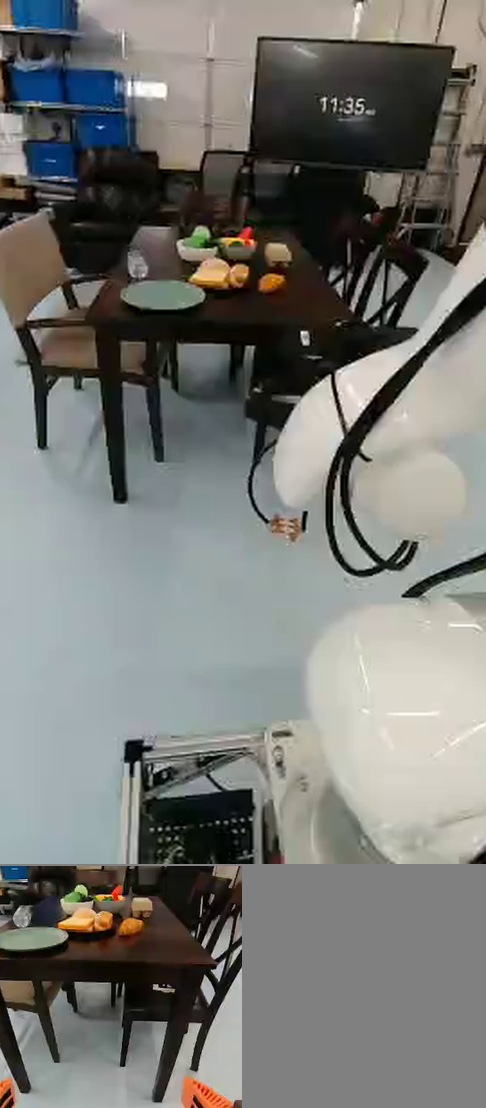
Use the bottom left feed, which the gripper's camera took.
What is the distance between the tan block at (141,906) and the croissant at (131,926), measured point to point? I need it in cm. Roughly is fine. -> 29 centimeters
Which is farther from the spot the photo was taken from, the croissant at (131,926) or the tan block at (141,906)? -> The tan block
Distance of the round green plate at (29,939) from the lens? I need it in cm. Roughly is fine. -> 75 centimeters
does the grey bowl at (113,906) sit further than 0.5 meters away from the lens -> Yes
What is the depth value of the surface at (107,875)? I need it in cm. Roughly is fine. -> 162 centimeters
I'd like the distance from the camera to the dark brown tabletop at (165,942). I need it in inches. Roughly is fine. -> 31 inches
